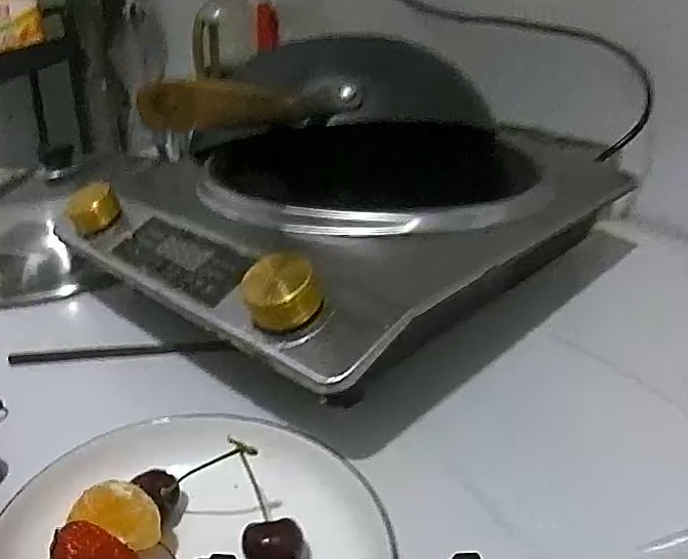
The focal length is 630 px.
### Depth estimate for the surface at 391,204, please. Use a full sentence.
The camera sees the surface at 391,204 at a depth of 40.6 cm.

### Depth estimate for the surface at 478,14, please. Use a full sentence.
The camera sees the surface at 478,14 at a depth of 67.0 cm.

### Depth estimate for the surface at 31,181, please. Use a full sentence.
The camera sees the surface at 31,181 at a depth of 60.9 cm.

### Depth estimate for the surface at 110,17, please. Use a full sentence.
The camera sees the surface at 110,17 at a depth of 98.5 cm.

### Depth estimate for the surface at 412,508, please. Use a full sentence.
The camera sees the surface at 412,508 at a depth of 29.5 cm.

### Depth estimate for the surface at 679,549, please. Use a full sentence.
The camera sees the surface at 679,549 at a depth of 21.3 cm.

